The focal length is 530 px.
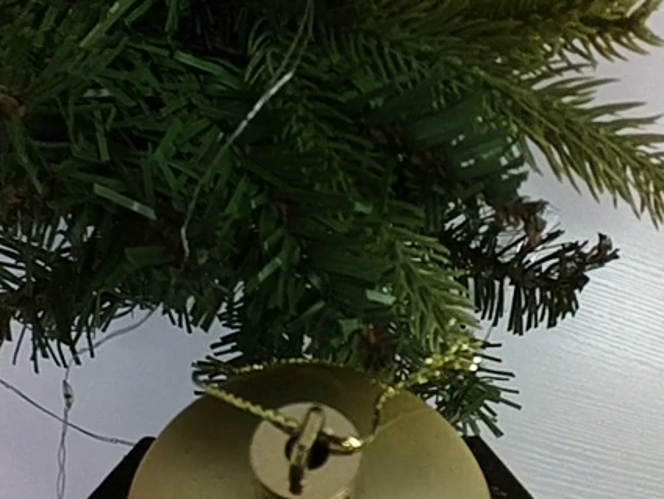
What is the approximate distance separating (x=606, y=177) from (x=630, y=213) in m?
0.303

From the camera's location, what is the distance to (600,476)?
1.065 feet

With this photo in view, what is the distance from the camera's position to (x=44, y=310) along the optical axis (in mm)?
113

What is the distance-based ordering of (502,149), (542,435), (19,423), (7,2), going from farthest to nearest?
(19,423), (542,435), (502,149), (7,2)

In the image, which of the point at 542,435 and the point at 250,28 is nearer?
the point at 250,28

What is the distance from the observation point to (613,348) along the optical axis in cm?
33.6

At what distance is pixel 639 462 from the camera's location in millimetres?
320

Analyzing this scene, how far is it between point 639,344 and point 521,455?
11.3cm

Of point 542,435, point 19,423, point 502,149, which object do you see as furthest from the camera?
point 19,423

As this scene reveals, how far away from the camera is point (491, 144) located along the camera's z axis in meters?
0.086

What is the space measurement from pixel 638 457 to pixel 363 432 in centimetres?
35.1

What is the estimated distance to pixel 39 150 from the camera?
2.87 inches

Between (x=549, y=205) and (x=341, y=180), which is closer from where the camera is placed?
(x=341, y=180)

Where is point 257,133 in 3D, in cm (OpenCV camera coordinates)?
(-1.4, -2.1, 9.5)

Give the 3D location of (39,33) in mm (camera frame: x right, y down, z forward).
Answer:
(-45, -32, 68)

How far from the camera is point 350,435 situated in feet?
0.221

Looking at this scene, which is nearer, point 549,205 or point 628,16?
point 628,16

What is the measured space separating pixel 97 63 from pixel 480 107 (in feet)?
0.215

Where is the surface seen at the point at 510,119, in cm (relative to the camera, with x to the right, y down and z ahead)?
(3.2, -2.3, 9.0)

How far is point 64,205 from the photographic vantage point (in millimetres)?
79

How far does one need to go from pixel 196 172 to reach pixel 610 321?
340 millimetres

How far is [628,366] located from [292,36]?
34.4cm

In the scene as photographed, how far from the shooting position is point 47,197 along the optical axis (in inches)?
3.11
